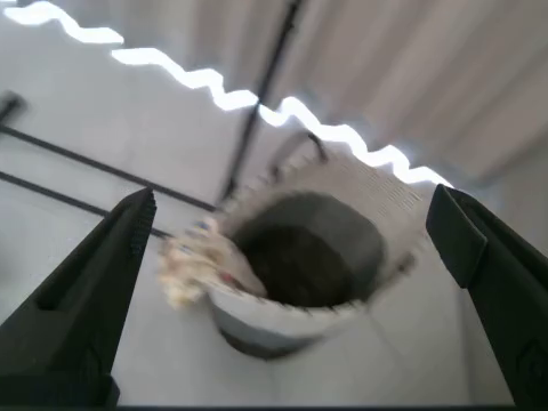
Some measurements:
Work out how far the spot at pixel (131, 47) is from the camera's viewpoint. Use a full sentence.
Seen from the camera, the spot at pixel (131, 47) lies at a depth of 136.7 cm.
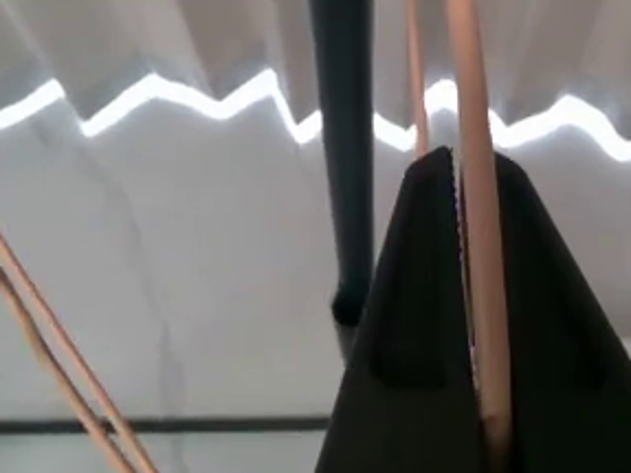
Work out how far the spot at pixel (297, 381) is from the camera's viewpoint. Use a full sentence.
Seen from the camera, the spot at pixel (297, 381) lies at a depth of 115.8 cm.
